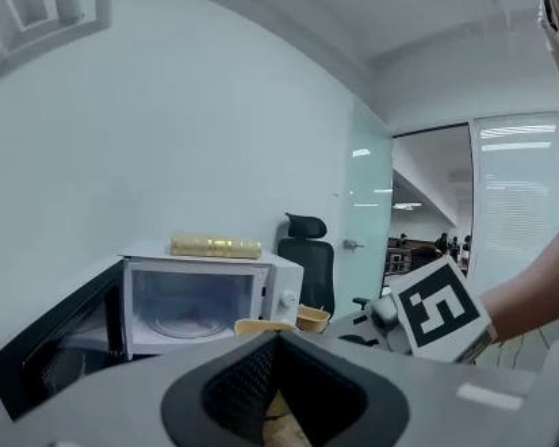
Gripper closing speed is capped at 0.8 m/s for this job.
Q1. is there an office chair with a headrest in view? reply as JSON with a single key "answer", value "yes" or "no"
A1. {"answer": "yes"}

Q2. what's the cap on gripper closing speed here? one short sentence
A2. The gripper closing speed is capped at 0.8 m/s.

Q3. Please tell me the depth of pixel column 452, row 275 as seen from the camera. Measure in cm. Answer in a sentence.
A3. Pixel column 452, row 275 lies at roughly 13.1 centimeters from the camera.

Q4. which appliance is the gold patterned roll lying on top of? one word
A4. microwave

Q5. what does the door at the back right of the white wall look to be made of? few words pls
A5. frosted glass

Q6. is pixel column 141, row 188 closer than 150 centimeters to the camera
A6. yes

